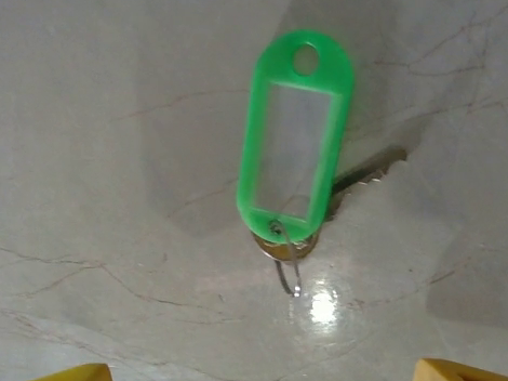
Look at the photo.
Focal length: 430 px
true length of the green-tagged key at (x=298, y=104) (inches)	1.9
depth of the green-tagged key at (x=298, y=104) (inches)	3.8
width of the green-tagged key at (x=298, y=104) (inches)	0.9
